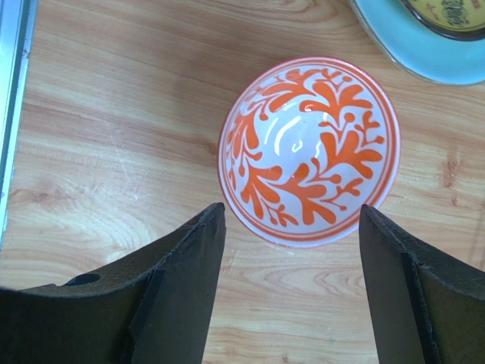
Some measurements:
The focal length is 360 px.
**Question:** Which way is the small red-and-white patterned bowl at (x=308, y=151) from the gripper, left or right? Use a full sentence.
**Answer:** Horizontally, the small red-and-white patterned bowl at (x=308, y=151) is offset from the gripper to the right.

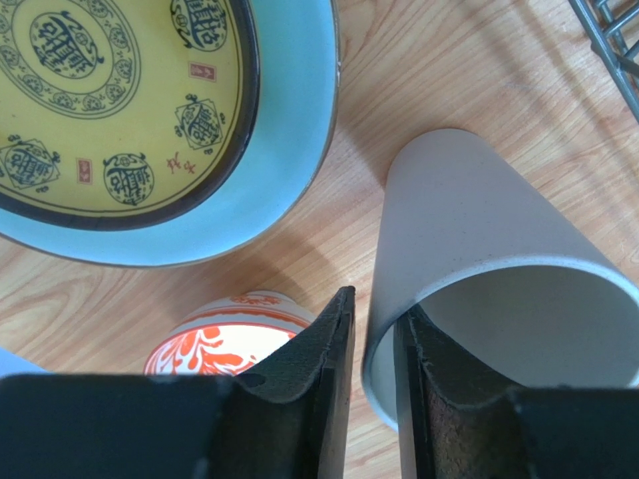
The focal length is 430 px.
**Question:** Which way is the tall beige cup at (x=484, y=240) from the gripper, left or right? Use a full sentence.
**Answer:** Horizontally, the tall beige cup at (x=484, y=240) is offset from the gripper to the right.

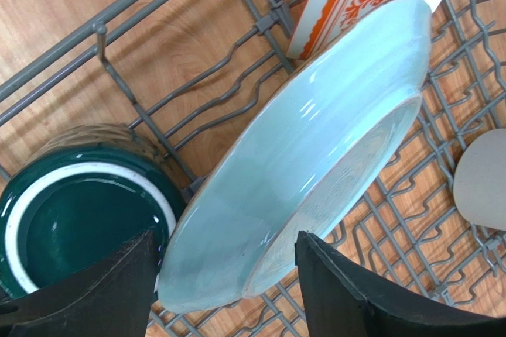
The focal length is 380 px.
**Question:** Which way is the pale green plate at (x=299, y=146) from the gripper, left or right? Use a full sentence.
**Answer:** Horizontally, the pale green plate at (x=299, y=146) is offset from the gripper to the right.

